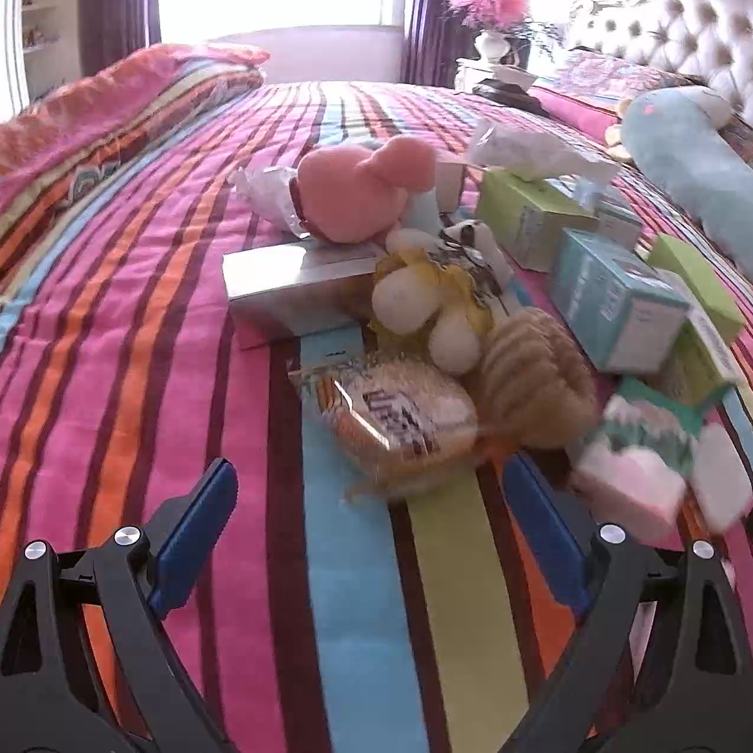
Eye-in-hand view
<question>Range to the tissue box at 624,314? Reply in plain English.</question>
<answer>About 5.3 inches.</answer>
<question>Jaw opening for the plastic bag at 400,419? Reply in plain English.</question>
<answer>Probably around 2.1 inches.</answer>
<question>Between the pink plush at 350,188 and the plastic bag at 400,419, what's the distance? Reply in plain English.</question>
<answer>Roughly 4.3 inches in a straight line.</answer>
